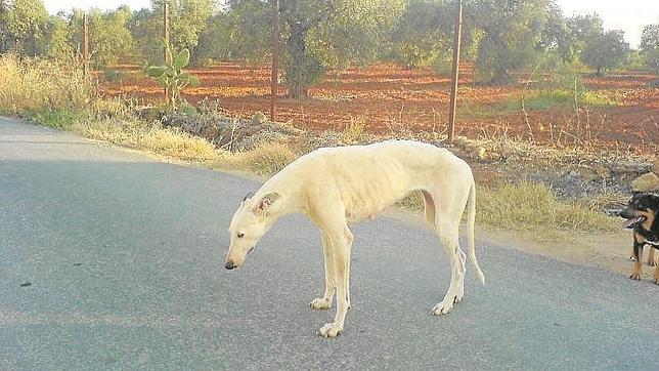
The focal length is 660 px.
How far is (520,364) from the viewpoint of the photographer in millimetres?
4012

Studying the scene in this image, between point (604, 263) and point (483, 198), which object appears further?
point (483, 198)

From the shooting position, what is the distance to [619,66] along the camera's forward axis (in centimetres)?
5203

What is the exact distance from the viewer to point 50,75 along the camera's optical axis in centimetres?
1861

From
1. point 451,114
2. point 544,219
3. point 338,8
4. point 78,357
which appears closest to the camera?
point 78,357

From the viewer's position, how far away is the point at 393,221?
7.64 meters

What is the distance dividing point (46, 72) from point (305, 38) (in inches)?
357

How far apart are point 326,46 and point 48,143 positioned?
13.3 meters

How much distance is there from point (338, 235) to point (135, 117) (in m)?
13.3

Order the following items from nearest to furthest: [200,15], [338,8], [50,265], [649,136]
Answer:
[50,265], [649,136], [338,8], [200,15]

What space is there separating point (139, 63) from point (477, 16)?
2206 cm

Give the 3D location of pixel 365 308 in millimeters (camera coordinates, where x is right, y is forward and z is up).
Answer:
(269, 4871, -913)

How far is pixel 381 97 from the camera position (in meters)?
27.8

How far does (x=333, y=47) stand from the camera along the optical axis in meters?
23.5

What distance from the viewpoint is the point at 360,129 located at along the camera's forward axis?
13.4 meters

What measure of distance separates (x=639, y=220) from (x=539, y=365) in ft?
9.05

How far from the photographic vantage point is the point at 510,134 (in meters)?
15.4

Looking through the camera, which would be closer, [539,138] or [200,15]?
[539,138]

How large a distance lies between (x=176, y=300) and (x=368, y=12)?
1972cm

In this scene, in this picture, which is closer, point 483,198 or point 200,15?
point 483,198

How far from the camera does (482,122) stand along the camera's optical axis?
18281 millimetres

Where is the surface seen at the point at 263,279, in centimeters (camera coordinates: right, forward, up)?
(-55, 548, -78)

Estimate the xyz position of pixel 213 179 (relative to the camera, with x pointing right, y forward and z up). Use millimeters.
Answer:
(-1711, 9695, 83)
